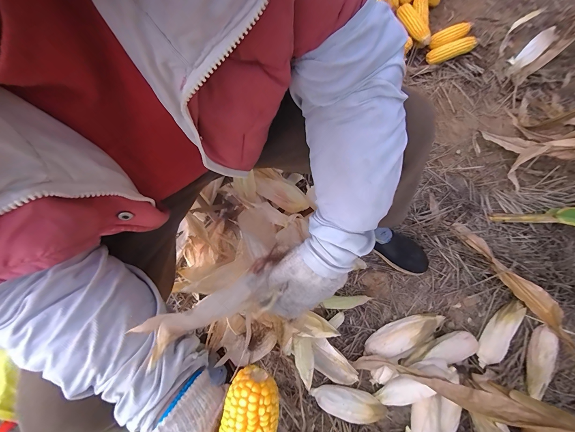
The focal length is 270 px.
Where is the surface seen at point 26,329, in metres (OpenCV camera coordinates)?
(-0.246, 0.107, 0.251)

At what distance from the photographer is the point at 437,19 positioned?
978 mm

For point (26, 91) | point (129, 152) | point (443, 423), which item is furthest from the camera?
point (443, 423)

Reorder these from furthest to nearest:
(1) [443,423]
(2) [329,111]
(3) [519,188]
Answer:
1. (3) [519,188]
2. (1) [443,423]
3. (2) [329,111]

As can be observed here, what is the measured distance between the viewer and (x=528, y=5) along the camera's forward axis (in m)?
0.988

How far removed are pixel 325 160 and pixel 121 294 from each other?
27.9 cm

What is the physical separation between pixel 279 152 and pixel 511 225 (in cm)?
78.1

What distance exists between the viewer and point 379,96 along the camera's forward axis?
0.293 metres

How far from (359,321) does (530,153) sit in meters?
0.711

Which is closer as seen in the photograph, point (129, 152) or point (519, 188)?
point (129, 152)

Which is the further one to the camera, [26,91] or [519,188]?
[519,188]

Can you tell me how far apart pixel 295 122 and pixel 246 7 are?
0.279 meters

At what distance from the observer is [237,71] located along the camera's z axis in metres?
0.213

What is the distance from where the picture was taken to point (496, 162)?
0.862 m

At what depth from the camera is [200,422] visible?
0.259 m

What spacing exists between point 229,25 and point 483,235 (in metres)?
0.827

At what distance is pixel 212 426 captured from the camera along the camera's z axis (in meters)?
0.263

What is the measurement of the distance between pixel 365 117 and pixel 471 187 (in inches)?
28.52

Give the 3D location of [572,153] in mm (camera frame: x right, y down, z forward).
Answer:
(783, -172, 734)

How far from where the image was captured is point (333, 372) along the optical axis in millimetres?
711

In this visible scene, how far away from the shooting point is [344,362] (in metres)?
0.655

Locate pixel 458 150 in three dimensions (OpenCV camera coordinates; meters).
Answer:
(0.575, -0.220, 0.901)

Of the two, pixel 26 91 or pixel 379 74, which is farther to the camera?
pixel 379 74
